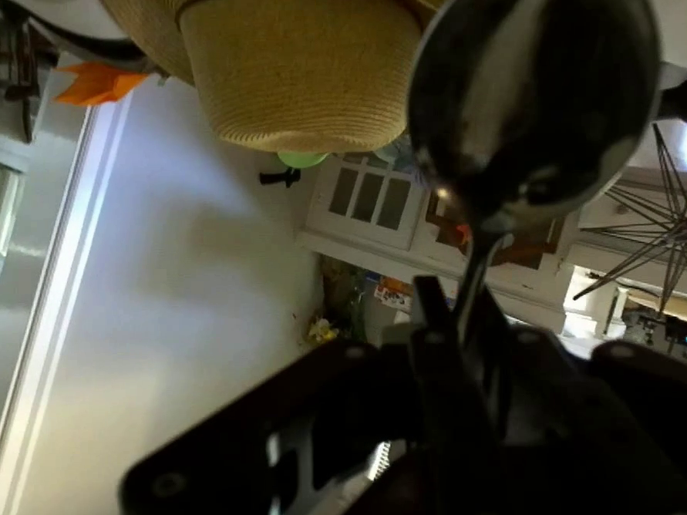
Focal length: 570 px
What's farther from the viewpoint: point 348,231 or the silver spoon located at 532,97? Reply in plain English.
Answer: I'd go with point 348,231.
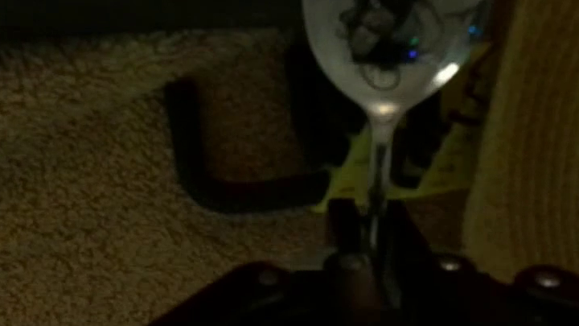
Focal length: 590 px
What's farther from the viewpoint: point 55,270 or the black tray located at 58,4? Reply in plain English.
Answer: I'd go with point 55,270.
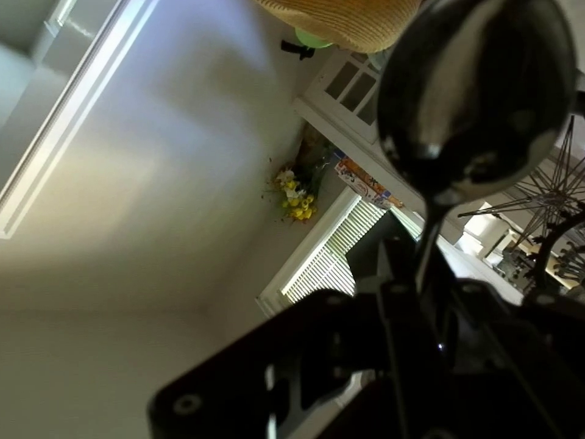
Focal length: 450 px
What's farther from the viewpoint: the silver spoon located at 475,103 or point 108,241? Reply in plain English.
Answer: I'd go with point 108,241.
